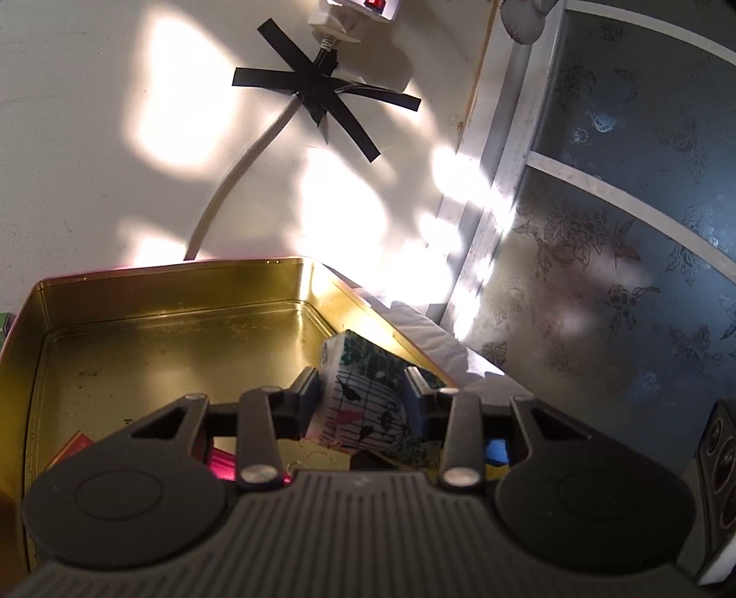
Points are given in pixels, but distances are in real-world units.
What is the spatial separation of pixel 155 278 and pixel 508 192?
0.469 m

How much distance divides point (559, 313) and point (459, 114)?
0.321 meters

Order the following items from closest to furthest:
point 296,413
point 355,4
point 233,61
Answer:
1. point 296,413
2. point 355,4
3. point 233,61

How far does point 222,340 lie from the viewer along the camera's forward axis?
1.054 ft

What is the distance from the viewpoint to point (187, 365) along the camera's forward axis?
0.916 ft

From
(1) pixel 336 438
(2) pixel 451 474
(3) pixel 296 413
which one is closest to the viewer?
(2) pixel 451 474

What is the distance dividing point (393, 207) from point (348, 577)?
44.7cm

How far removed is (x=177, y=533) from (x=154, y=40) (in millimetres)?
318

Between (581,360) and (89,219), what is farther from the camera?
(581,360)

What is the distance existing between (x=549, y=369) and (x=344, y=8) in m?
0.525

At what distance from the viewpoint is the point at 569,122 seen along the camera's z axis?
366 mm

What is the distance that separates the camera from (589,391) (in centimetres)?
40.0

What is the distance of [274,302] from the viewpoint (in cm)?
38.4

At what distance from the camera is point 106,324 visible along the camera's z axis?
27.4cm

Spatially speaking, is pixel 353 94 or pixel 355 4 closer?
pixel 355 4

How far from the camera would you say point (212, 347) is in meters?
0.309

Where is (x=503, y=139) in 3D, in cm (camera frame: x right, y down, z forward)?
(21.3, -23.2, 44.1)

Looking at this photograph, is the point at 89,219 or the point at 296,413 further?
the point at 89,219

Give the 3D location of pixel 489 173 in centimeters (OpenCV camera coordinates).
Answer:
(19.2, -18.2, 46.2)

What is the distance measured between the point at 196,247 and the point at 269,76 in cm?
18.1

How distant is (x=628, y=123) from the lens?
11.80 inches

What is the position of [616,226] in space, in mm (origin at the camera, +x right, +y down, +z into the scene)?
(332, -90, 346)

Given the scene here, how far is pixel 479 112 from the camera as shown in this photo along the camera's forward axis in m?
0.423
